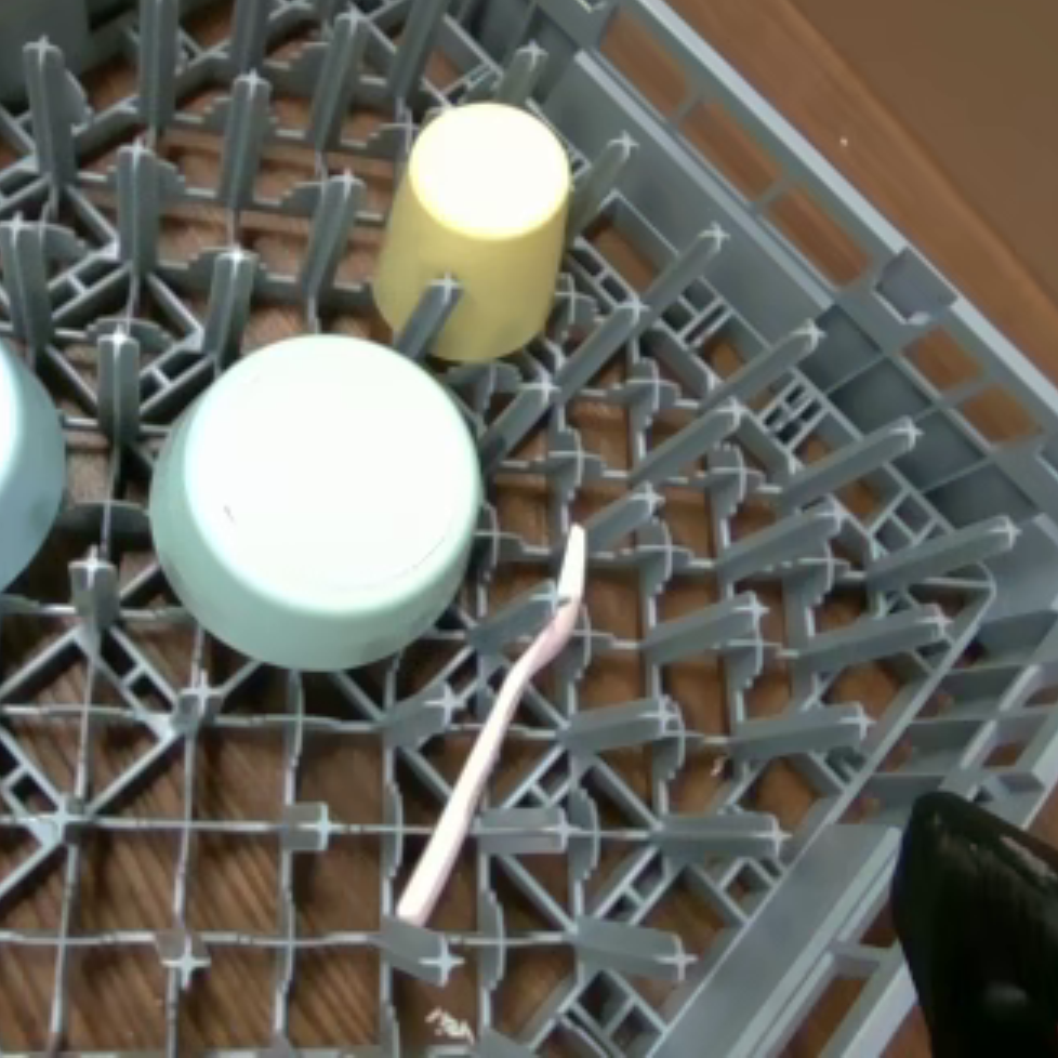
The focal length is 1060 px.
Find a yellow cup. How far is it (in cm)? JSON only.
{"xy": [481, 212], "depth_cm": 37.0}
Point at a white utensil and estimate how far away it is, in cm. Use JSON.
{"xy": [491, 748], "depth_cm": 37.9}
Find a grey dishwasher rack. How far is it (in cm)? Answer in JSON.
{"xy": [913, 316], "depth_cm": 43.6}
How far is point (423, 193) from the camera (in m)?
0.370
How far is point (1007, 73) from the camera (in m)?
0.530
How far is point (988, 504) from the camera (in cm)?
46.4
